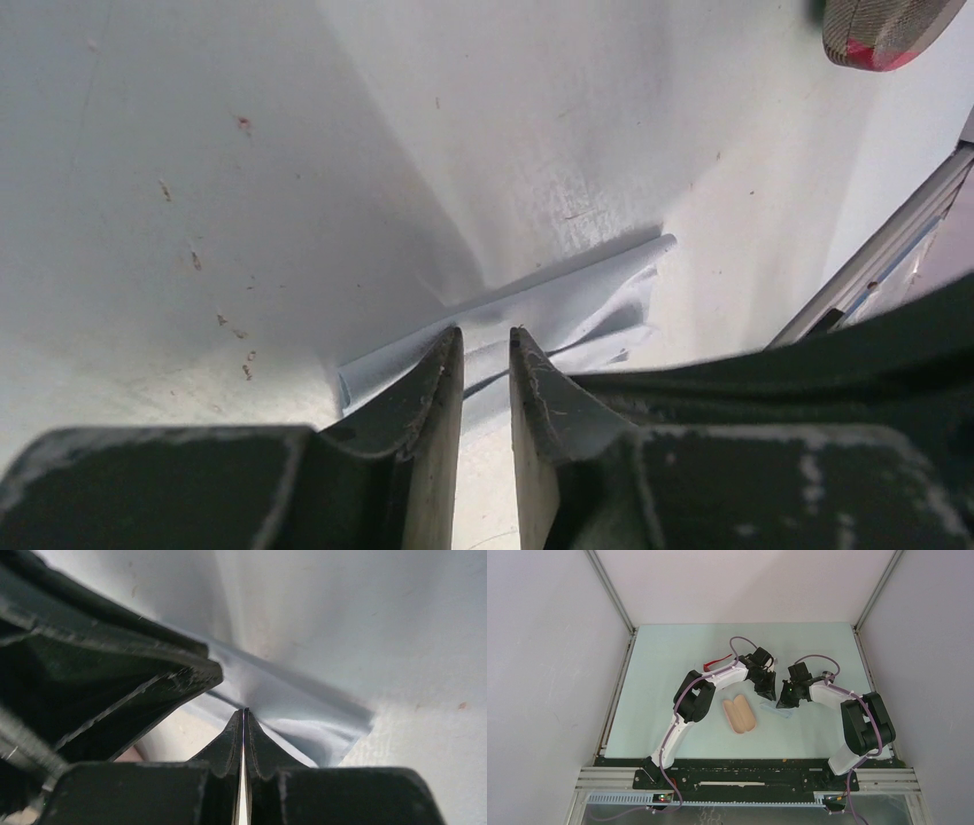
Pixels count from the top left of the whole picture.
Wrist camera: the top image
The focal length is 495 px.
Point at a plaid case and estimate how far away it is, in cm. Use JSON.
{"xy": [890, 27], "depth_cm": 16.0}
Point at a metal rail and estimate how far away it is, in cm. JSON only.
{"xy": [884, 258], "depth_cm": 45.0}
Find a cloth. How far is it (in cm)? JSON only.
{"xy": [575, 302], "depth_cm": 17.9}
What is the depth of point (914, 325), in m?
0.099
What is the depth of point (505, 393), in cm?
18.4
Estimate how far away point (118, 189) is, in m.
0.083
